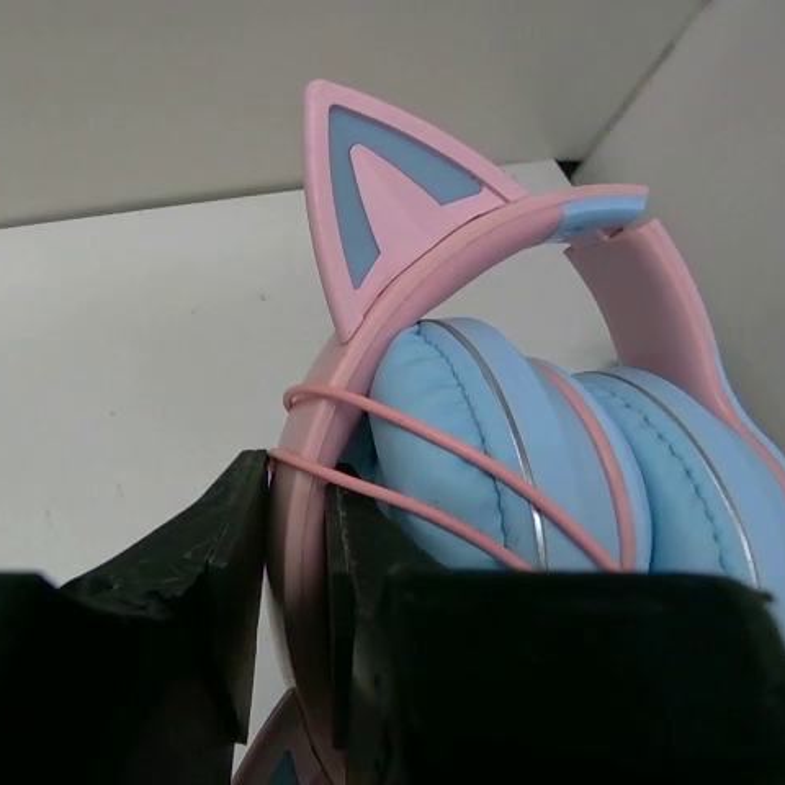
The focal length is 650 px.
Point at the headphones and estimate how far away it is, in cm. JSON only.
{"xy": [509, 462], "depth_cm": 10.9}
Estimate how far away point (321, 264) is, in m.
0.125
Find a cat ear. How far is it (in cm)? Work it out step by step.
Location: (393, 183)
Opposite edges: (305, 109), (422, 252)
Size in the image = sqrt((422 - 305)**2 + (252 - 109)**2) = 185 px
Real size ~ 3.6 cm
Depth = focal length * real size / size in the image = 650 * 3.6 / 185 = 12.6 cm
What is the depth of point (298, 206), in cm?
79.7
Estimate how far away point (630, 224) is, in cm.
14.7
